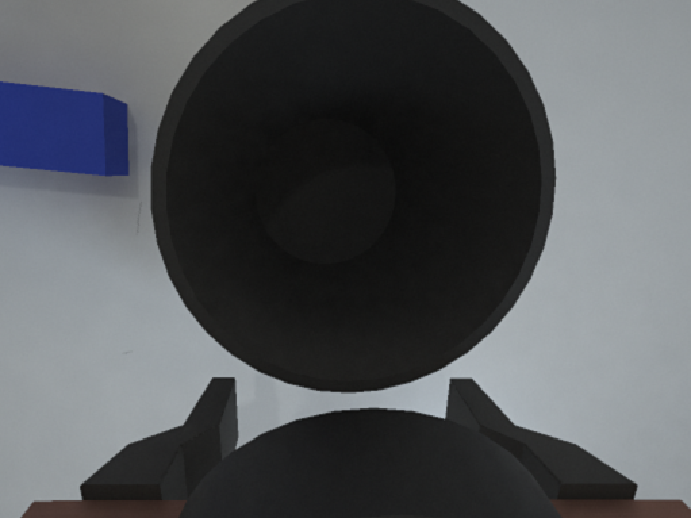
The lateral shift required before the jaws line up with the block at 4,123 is 10.0 centimeters left.
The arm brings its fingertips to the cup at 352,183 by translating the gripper 0.6 centimeters right, 6.2 centimeters up and 5.1 centimeters forward.
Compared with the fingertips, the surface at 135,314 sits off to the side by 7.8 centimeters left.
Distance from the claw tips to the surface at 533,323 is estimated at 10.2 centimeters.
